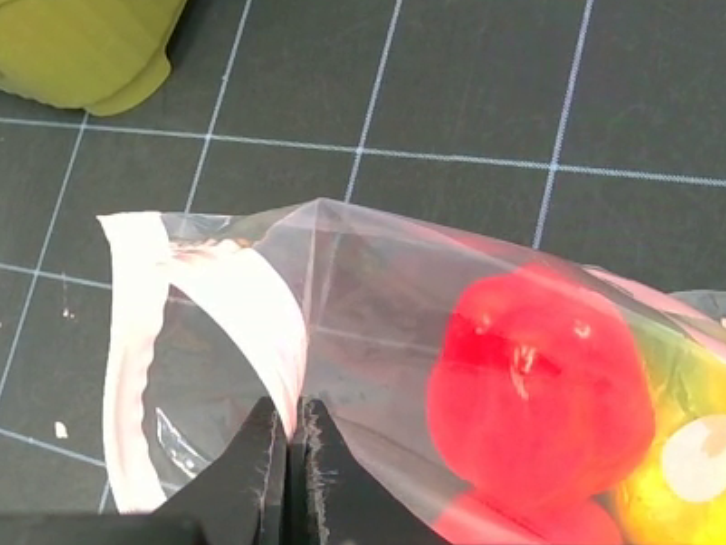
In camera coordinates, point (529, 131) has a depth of 0.395 m.
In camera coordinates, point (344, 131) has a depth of 0.427 m.
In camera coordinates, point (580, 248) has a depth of 0.368 m.
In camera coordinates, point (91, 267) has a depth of 0.453 m.
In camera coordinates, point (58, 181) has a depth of 0.480 m.
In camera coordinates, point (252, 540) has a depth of 0.075 m.
